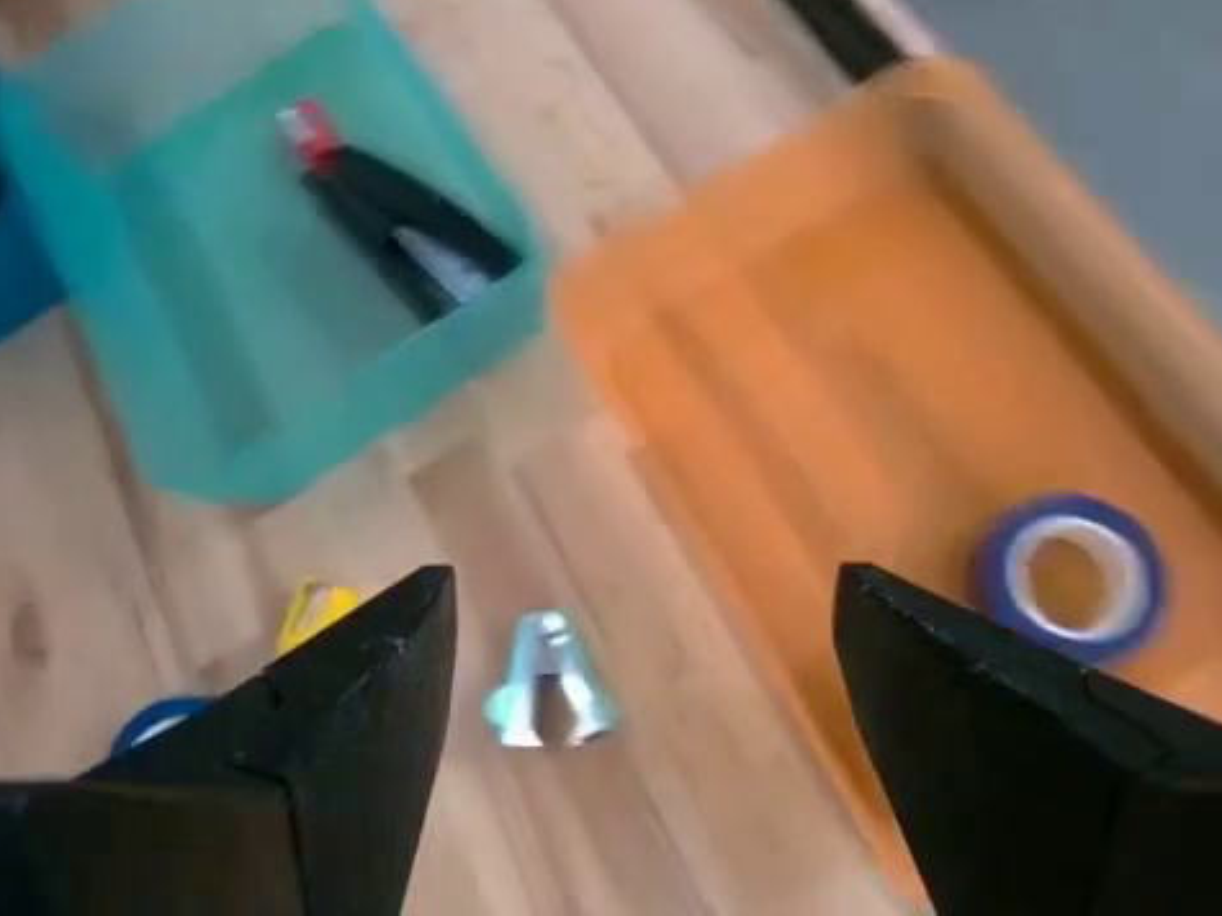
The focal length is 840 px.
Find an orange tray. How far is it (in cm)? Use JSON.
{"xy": [891, 348], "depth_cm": 35.9}
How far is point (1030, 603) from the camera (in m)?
0.304
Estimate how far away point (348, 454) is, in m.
0.386
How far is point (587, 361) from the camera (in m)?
0.371
